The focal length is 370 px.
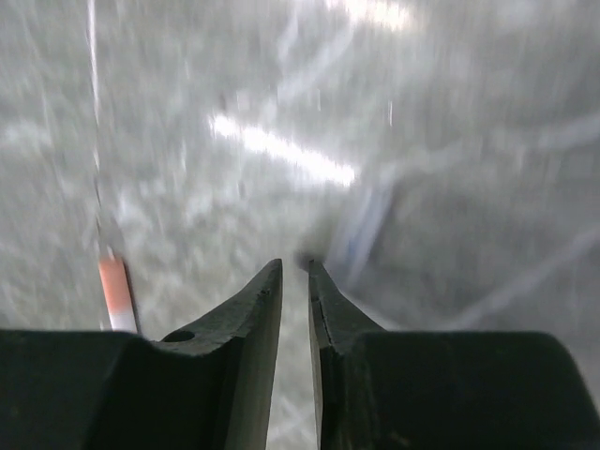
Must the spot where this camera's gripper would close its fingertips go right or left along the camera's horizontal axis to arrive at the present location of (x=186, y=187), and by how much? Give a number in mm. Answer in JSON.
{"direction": "left", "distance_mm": 50}

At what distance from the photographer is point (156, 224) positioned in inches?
7.31

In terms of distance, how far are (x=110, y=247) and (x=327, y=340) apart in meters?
0.180

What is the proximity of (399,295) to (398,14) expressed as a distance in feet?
0.320

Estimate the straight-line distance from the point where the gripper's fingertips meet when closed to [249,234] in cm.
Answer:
2.8

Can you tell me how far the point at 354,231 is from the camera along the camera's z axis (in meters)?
0.142

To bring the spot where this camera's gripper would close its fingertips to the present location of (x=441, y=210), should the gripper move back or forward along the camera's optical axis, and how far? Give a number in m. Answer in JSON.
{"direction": "back", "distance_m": 0.024}

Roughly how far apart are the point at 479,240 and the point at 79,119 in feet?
0.619

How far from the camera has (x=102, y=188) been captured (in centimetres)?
19.2

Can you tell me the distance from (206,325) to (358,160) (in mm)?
78

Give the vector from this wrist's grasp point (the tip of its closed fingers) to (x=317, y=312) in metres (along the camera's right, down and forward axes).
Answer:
(0.008, 0.004, -0.058)

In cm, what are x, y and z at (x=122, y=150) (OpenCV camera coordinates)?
(-8.9, -3.5, 17.6)

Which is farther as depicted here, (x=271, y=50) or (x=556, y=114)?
(x=271, y=50)

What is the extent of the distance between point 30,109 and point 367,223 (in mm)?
188

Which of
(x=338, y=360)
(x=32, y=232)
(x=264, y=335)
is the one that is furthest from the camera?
(x=32, y=232)

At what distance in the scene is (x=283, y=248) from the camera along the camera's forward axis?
0.521ft

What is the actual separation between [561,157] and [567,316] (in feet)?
0.176

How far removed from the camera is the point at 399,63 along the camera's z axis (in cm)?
11.3

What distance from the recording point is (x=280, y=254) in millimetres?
160

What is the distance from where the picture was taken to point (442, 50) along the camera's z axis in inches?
4.23

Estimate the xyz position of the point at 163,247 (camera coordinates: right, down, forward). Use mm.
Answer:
(-74, 13, 190)

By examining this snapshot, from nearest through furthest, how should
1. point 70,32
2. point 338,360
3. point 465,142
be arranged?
point 338,360 < point 465,142 < point 70,32

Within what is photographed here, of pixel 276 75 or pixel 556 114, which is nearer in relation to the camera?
pixel 556 114

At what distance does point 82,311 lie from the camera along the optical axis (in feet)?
0.815

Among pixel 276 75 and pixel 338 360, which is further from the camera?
pixel 276 75

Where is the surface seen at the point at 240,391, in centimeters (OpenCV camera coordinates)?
(-1.1, 2.8, 6.0)

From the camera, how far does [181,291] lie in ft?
0.647
